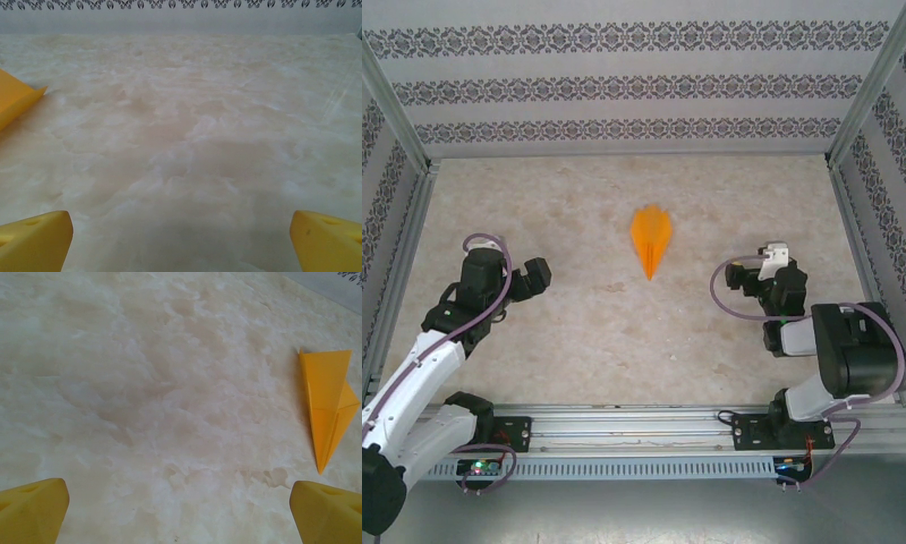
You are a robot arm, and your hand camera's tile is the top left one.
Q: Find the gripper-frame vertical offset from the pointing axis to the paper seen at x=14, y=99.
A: 0.6 centimeters up in the wrist view.
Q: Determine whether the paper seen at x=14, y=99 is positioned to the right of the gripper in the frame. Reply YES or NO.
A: NO.
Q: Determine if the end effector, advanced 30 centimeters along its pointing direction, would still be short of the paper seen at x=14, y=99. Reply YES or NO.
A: NO.
